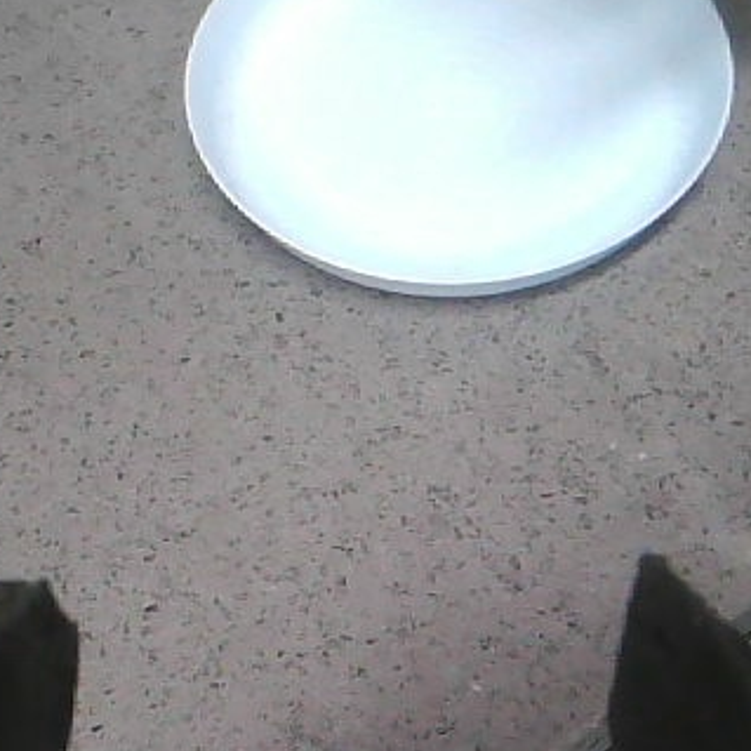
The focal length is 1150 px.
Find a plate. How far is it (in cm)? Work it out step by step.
Pixel: (453, 92)
Edges: (187, 94), (730, 94)
Apparent size = 730 - 187 = 543 px
True size ≈ 18.2 cm
Depth = focal length × true size / apparent size = 1150 × 18.2 / 543 = 38.5 cm
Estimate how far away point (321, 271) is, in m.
0.378
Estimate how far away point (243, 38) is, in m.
0.418
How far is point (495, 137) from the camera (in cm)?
39.6
